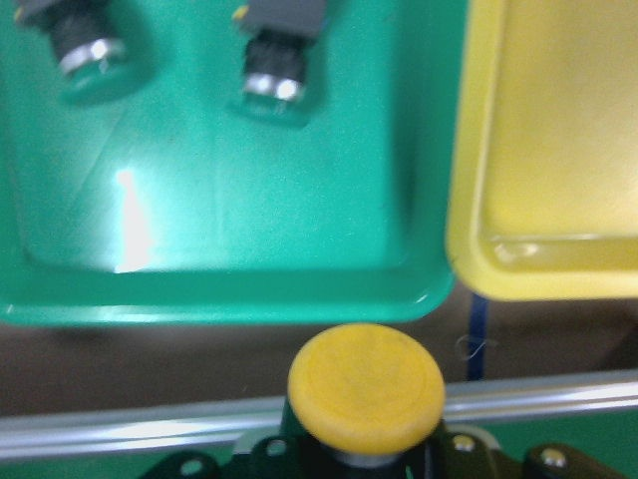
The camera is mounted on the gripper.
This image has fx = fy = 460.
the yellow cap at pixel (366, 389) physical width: 0.040 meters
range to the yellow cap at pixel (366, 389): 0.117 meters
